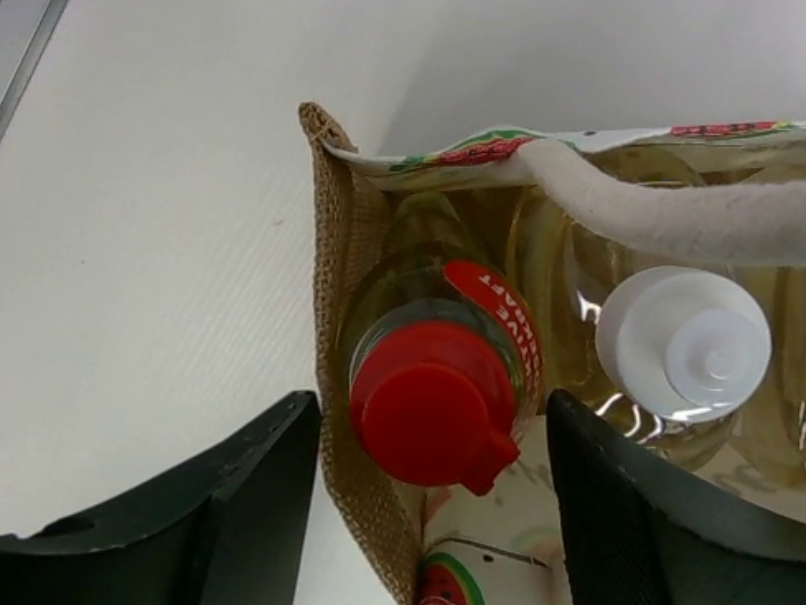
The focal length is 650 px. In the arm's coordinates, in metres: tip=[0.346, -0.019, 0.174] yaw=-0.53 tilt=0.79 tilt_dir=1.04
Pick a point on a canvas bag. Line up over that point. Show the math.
Canvas bag: pixel (409, 529)
Spot straight below the gripper: (427, 407)
Offset right in the image: about -0.006 m
Offset up in the image: about -0.039 m
Image right, in the arm's axes = (cos(yaw), sin(yaw)) = (cos(-0.53), sin(-0.53)) = (0.863, -0.506)
Image up, in the arm's axes = (-sin(yaw), cos(yaw)) = (0.506, 0.863)
Move = offset right * image right + offset up * image up = -0.006 * (0.863, -0.506) + (-0.039) * (0.506, 0.863) = (-0.025, -0.031) m
Goal = tip + move = (0.346, -0.019) + (-0.025, -0.031) = (0.321, -0.050) m
Distance to move = sqrt((-0.025)^2 + (-0.031)^2) = 0.040 m
Lined up before moving (within 0.02 m)? 0.040 >= 0.02, so no
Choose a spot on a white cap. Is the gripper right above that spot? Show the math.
White cap: pixel (681, 338)
Spot straight below the gripper: (427, 407)
Offset right in the image: about 0.047 m
Offset up in the image: about 0.018 m
Image right, in the arm's axes = (cos(yaw), sin(yaw)) = (cos(-0.53), sin(-0.53)) = (0.863, -0.506)
Image up, in the arm's axes = (-sin(yaw), cos(yaw)) = (0.506, 0.863)
Move = offset right * image right + offset up * image up = 0.047 * (0.863, -0.506) + 0.018 * (0.506, 0.863) = (0.050, -0.008) m
Goal = tip + move = (0.346, -0.019) + (0.050, -0.008) = (0.396, -0.027) m
Distance to move = sqrt(0.050^2 + (-0.008)^2) = 0.051 m
Lined up (within 0.02 m)? 0.051 >= 0.02, so no
